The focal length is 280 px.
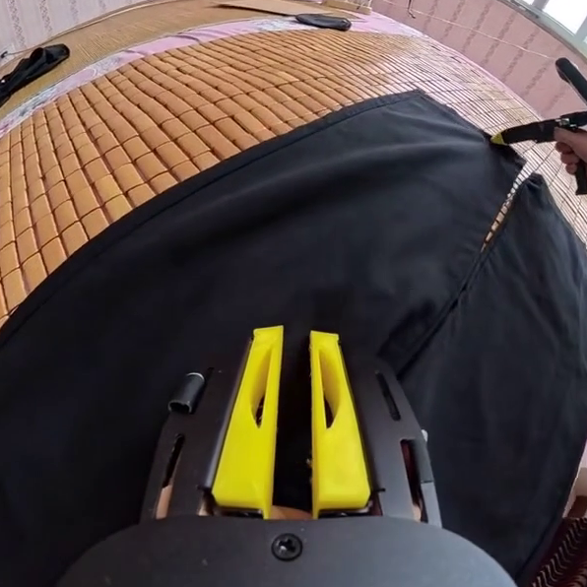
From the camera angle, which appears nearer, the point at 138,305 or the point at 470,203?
the point at 138,305

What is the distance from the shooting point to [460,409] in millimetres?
187

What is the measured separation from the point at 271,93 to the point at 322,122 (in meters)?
0.108

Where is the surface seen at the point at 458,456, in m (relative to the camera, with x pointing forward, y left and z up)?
(0.170, -0.132, -0.125)

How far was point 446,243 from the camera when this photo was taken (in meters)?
0.261

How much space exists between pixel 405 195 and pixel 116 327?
29.8cm

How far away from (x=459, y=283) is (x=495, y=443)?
0.154 metres

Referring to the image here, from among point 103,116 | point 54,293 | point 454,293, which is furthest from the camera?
point 103,116

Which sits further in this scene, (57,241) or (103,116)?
(103,116)

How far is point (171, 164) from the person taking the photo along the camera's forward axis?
263 mm

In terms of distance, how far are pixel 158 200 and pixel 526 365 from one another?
1.286ft

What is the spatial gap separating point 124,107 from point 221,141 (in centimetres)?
19.1

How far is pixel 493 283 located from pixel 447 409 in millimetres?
155

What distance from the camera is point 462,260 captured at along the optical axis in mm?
255

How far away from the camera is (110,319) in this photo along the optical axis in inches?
6.84

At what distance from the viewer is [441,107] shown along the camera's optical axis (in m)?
0.422

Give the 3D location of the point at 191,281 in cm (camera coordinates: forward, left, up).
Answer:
(19.6, 7.5, 1.0)

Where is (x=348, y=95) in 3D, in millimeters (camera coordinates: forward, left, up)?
(380, -85, 320)

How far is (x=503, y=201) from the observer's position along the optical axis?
32.3 cm

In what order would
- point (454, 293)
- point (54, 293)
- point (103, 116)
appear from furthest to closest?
point (103, 116) → point (454, 293) → point (54, 293)

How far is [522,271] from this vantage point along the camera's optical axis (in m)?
0.270

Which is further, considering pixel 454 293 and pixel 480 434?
pixel 454 293

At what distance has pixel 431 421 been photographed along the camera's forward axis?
0.180 metres
